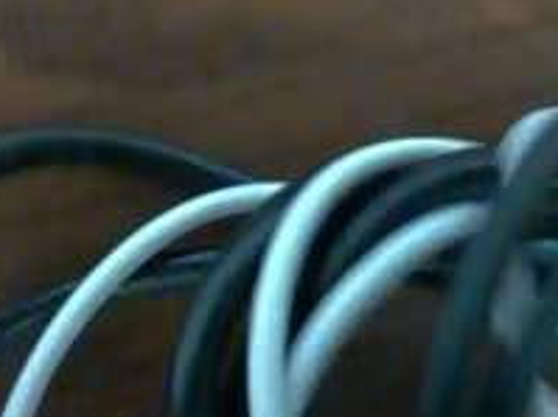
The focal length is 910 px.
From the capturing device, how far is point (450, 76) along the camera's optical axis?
11.2 cm

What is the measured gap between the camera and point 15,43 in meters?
0.10

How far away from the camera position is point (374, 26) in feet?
0.36

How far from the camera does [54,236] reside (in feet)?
0.35

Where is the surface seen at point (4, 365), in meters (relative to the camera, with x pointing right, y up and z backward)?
(-0.031, -0.018, -0.106)

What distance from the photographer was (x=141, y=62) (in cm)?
10.7

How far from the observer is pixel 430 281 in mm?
110

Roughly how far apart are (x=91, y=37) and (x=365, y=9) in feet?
0.10

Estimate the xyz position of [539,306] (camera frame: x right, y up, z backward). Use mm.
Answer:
(26, -10, -87)

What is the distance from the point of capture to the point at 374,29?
111mm

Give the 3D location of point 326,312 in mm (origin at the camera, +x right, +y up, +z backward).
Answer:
(5, -10, -91)

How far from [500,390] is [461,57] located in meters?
0.05

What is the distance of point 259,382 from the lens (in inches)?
3.39

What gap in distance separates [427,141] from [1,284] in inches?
1.99

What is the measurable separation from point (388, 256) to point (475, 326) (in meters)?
0.01

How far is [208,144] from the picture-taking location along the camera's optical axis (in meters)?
0.11
